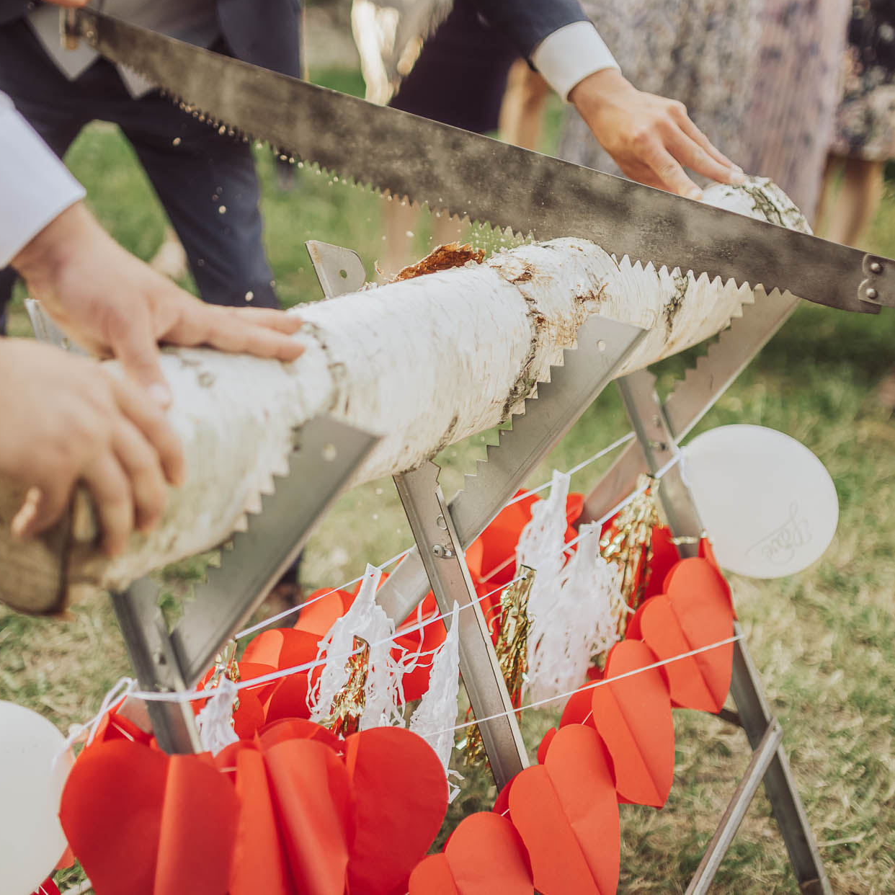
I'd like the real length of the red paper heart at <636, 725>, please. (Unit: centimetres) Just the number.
18
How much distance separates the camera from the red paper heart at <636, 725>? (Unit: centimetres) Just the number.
129
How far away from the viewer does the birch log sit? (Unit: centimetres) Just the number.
99
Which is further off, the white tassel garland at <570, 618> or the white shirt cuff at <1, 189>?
white tassel garland
